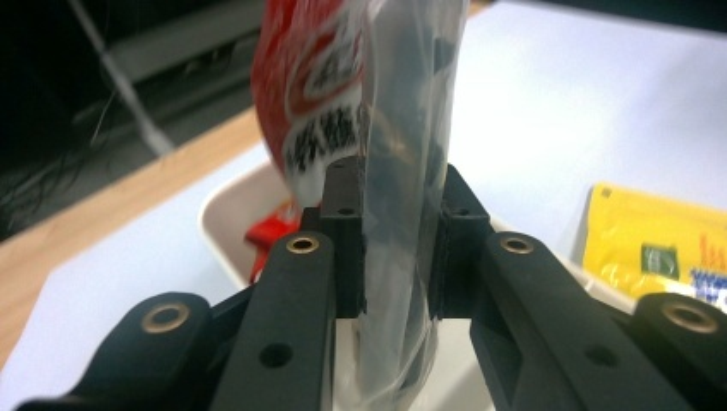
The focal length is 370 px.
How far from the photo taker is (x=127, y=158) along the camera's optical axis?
1.549 m

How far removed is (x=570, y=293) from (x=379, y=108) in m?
0.048

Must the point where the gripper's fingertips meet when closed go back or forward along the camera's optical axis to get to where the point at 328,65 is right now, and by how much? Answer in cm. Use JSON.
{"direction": "forward", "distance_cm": 6.9}

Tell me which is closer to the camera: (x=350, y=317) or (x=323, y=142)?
(x=350, y=317)

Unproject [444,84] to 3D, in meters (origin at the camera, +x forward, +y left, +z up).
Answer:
(0.071, -0.016, 0.023)

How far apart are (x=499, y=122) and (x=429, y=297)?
338 mm

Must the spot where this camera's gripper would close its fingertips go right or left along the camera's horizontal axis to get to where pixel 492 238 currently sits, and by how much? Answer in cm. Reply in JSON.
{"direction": "right", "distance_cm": 2.4}

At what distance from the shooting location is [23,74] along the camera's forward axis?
1.283 meters

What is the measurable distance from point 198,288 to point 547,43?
0.517 meters

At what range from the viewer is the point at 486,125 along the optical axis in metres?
0.383

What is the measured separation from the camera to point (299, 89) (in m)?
0.167

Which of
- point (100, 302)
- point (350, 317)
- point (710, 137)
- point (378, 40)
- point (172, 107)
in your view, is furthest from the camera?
point (172, 107)

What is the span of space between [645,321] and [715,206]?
0.323m

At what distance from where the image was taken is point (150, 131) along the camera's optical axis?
160.1 cm

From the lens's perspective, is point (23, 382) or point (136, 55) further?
point (136, 55)

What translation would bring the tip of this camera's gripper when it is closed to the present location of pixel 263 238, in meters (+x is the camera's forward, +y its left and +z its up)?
(0.084, 0.056, -0.022)

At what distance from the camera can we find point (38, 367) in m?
0.246

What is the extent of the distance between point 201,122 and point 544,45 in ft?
5.111

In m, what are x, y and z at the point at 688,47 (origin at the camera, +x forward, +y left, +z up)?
(0.463, -0.407, 0.199)

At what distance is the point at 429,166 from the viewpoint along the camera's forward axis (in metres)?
0.077

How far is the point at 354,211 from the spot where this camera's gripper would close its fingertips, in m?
0.023

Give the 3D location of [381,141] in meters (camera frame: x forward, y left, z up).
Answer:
(0.075, -0.004, 0.013)

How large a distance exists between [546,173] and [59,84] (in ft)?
6.383

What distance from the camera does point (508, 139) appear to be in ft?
1.194

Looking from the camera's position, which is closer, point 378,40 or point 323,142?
point 378,40

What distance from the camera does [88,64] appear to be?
1.492 metres

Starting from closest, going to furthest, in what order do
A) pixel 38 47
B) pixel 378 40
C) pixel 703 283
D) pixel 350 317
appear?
pixel 378 40
pixel 350 317
pixel 703 283
pixel 38 47
